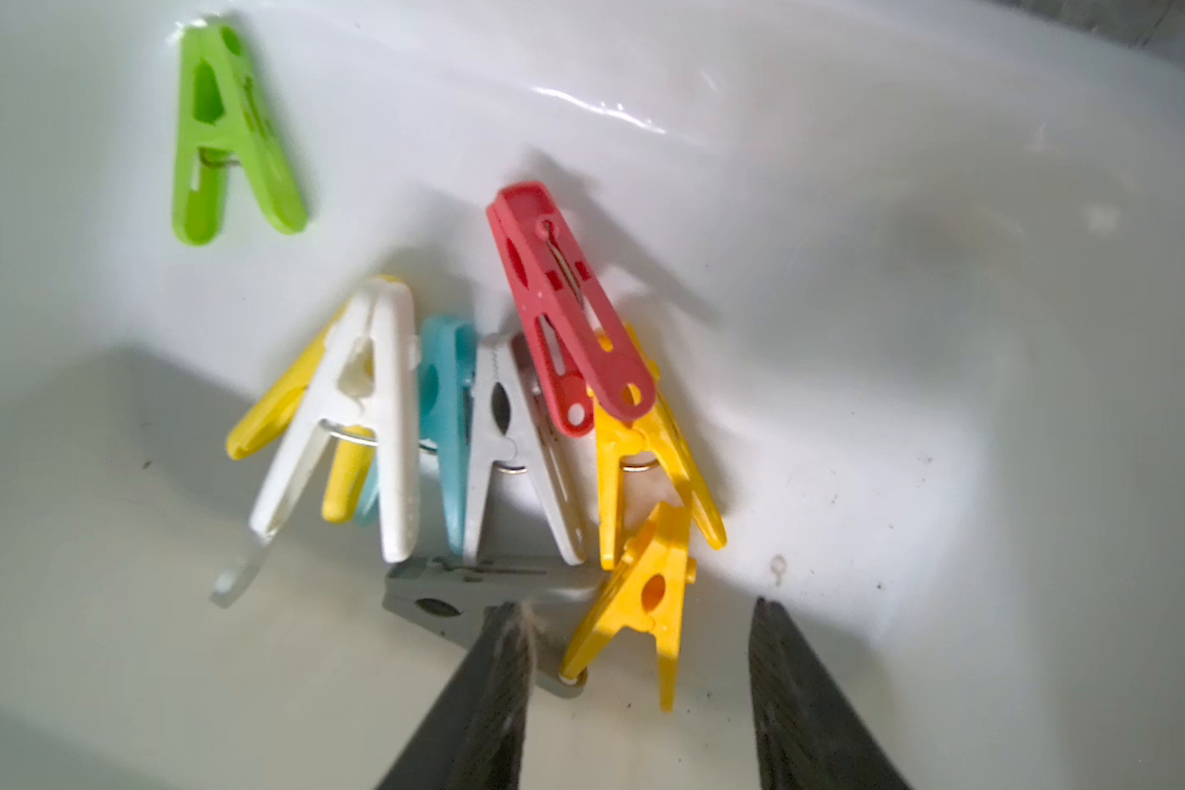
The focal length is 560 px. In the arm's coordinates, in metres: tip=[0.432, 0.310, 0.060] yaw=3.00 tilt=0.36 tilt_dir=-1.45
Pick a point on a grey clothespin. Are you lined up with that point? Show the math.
Grey clothespin: at (445, 589)
Going straight down, the gripper lands at: (648, 514)
Offset right in the image: about -0.052 m
Offset up in the image: about -0.020 m
Image right, in the arm's axes = (cos(yaw), sin(yaw)) = (cos(3.00), sin(3.00)) = (-0.990, 0.141)
Image up, in the arm's axes = (-sin(yaw), cos(yaw)) = (-0.141, -0.990)
Move = offset right * image right + offset up * image up = -0.052 * (-0.990, 0.141) + (-0.020) * (-0.141, -0.990) = (0.054, 0.012) m
New position = tip + move = (0.432, 0.310) + (0.054, 0.012) = (0.486, 0.322) m
Distance to move = sqrt(0.054^2 + 0.012^2) = 0.055 m
Lined up (within 0.02 m)? 0.055 >= 0.02, so no
